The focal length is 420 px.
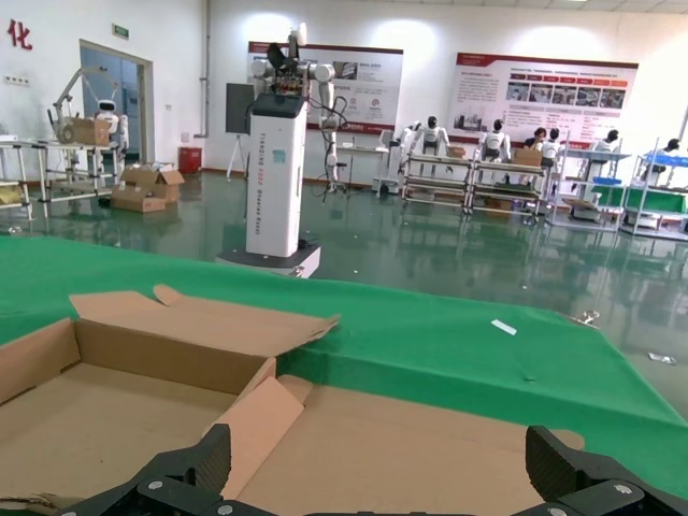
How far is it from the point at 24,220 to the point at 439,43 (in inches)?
224.02

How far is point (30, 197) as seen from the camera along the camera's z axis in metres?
4.484

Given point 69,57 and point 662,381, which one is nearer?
point 662,381

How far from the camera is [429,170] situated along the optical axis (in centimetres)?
624.9

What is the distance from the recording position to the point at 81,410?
1.342ft

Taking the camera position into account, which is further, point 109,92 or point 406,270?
point 109,92

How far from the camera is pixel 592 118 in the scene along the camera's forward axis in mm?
6040

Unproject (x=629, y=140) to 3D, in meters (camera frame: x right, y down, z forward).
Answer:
(4.051, -1.721, 5.961)

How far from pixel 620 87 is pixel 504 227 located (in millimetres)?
2774

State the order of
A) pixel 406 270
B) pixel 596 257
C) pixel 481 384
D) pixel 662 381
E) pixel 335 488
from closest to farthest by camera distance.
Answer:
pixel 335 488 < pixel 481 384 < pixel 662 381 < pixel 406 270 < pixel 596 257

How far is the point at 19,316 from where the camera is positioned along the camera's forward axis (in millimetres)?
575

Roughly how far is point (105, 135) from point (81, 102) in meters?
0.862

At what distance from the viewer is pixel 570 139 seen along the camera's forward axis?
242.12 inches

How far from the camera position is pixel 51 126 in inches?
191.53

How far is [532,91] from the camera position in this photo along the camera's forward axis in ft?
19.930

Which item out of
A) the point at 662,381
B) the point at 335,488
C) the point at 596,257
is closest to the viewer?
the point at 335,488

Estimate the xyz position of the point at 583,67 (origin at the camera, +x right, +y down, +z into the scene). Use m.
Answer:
(3.354, -2.739, 5.900)

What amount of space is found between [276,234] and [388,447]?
7.533 ft

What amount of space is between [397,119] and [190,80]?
10.975ft

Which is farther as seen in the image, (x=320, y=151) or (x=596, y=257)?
(x=320, y=151)

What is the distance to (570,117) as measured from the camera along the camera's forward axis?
20.006 feet

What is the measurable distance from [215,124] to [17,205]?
3500mm

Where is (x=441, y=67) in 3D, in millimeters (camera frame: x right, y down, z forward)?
(1413, -2879, 6236)
